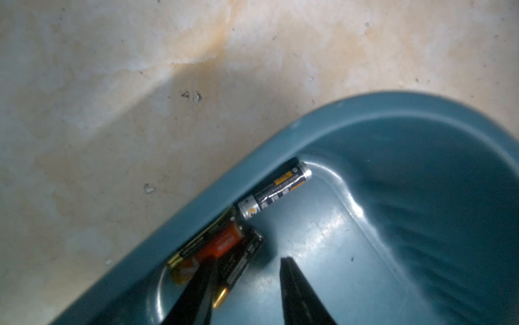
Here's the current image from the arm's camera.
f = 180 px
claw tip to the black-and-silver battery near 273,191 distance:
38 millimeters
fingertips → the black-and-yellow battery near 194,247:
33 millimeters
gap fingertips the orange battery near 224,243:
19 millimeters
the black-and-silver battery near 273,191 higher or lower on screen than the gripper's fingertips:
higher
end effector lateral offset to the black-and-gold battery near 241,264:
7 millimeters left
